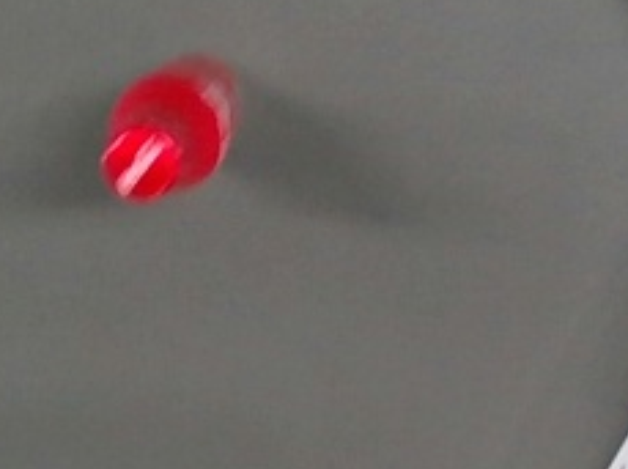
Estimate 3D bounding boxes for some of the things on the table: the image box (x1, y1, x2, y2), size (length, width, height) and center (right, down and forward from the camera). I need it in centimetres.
red bottle: [101, 55, 236, 200]; [4.4, 4.3, 17.9]; [-5.9, -5.7, 48.4] cm

